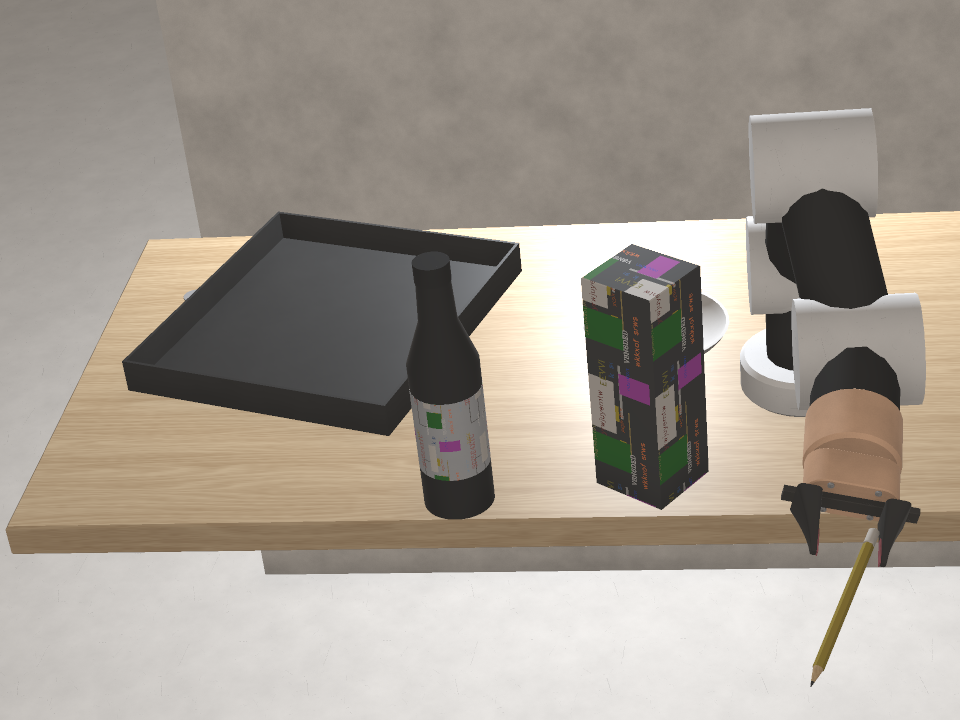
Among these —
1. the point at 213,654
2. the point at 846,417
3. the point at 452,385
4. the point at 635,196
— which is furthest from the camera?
the point at 213,654

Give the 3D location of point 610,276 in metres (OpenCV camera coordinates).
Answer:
(0.103, -0.066, 1.587)

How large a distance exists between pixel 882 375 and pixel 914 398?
48mm

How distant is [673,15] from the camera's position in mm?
2190

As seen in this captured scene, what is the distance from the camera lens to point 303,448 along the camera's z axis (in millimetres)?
1783

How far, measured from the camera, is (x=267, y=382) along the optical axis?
73.91 inches

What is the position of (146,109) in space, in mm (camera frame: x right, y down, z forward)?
(-665, -500, 3999)

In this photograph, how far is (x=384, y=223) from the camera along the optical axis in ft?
7.760

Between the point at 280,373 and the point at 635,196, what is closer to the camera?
the point at 280,373

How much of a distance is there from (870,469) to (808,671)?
103.2 cm

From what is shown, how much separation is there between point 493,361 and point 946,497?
1.491 ft

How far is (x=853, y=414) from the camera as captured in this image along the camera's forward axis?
1.439 metres

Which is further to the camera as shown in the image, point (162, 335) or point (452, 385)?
point (162, 335)

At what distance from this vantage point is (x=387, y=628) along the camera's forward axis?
255.2cm

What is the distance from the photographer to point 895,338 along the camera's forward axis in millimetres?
1487

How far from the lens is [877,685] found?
2.376m

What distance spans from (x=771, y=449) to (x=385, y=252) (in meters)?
0.532
